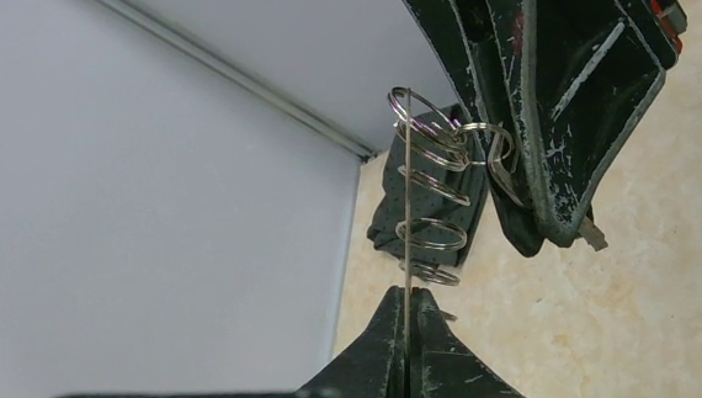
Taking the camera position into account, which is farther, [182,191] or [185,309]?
[182,191]

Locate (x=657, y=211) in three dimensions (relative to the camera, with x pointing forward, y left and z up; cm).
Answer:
(51.3, -31.4, -1.2)

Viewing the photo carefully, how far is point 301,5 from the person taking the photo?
0.840 metres

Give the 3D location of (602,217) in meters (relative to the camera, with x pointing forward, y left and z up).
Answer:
(0.562, -0.279, -0.020)

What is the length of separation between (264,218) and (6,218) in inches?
14.07

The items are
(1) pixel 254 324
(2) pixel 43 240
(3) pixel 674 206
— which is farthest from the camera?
(1) pixel 254 324

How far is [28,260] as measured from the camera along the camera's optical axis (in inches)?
27.67

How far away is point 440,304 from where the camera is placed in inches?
28.12

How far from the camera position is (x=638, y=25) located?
0.545 feet

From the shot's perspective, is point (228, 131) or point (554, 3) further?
point (228, 131)

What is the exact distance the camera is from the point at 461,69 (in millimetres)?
169

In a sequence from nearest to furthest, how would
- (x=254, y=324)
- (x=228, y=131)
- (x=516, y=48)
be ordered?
(x=516, y=48) → (x=254, y=324) → (x=228, y=131)

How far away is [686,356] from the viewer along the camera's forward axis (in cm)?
43.0

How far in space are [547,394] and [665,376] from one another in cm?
12.4

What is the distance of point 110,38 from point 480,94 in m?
0.851

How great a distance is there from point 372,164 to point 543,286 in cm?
52.0

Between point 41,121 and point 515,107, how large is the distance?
78.0 cm

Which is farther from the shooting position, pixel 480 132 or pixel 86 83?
pixel 86 83

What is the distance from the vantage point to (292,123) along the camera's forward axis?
3.408ft

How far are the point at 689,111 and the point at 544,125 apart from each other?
1.624 ft

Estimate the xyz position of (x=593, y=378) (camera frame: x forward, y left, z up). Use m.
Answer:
(0.491, -0.239, -0.177)

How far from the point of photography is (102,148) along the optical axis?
0.808m

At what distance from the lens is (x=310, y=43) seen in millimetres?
900
